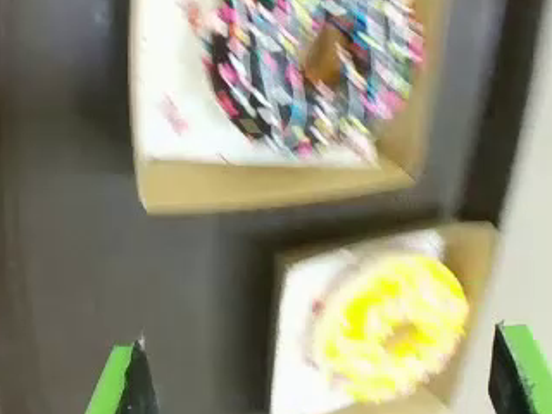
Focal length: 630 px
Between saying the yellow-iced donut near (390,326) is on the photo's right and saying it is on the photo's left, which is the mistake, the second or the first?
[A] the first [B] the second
B
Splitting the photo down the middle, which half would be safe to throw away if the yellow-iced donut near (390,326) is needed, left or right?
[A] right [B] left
B
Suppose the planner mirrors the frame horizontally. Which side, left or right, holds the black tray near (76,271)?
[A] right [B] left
A
